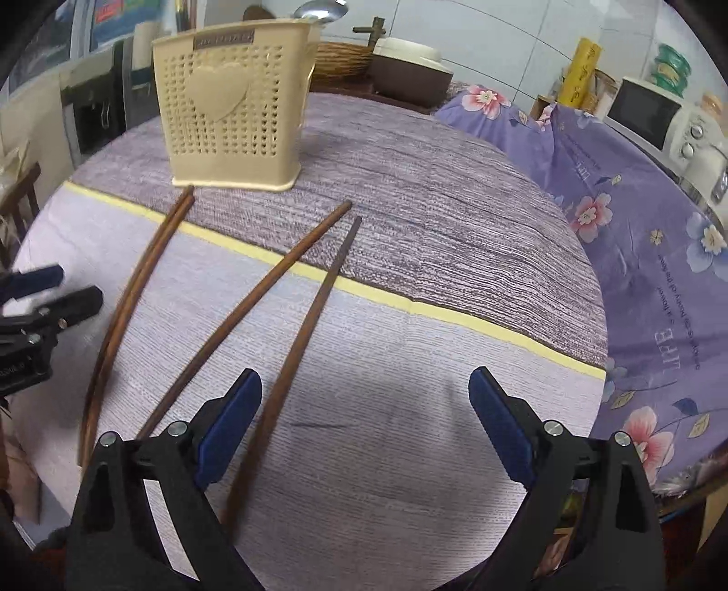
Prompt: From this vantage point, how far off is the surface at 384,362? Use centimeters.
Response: ~15.0 cm.

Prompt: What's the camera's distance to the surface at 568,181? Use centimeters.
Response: ~64.7 cm.

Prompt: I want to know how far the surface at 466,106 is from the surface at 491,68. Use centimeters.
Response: ~53.2 cm.

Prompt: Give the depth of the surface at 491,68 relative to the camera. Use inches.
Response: ~31.8 in.

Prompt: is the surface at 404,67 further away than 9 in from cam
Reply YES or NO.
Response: YES.

